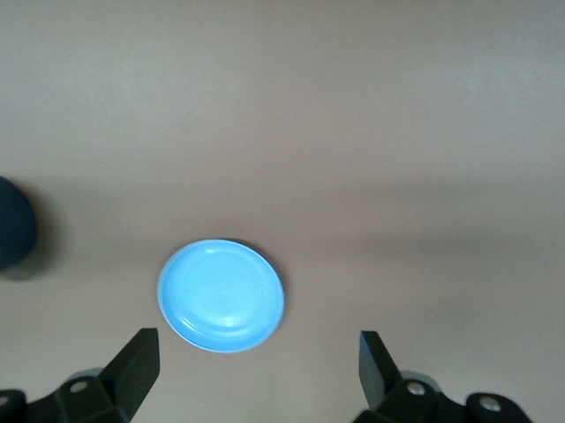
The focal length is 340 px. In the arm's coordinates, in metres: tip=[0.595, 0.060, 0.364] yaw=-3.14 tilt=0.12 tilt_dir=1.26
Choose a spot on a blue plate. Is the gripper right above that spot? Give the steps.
Blue plate: pixel (221, 291)
Where the gripper would land: (284, 197)
Offset right in the image ≈ -0.103 m
Offset up in the image ≈ -0.154 m
Image right, in the arm's axes = (cos(yaw), sin(yaw)) = (cos(-3.14), sin(-3.14)) = (-1.000, -0.002)
Image up, in the arm's axes = (-sin(yaw), cos(yaw)) = (0.002, -1.000)
Move = offset right × image right + offset up × image up = -0.103 × (-1.000, -0.002) + (-0.154) × (0.002, -1.000) = (0.103, 0.154) m
New position = tip + move = (0.595, 0.060) + (0.103, 0.154) = (0.698, 0.214) m
Length of the move = √(0.103² + 0.154²) = 0.185 m
Lined up (within 0.02 m)? 0.185 ≥ 0.02, so no
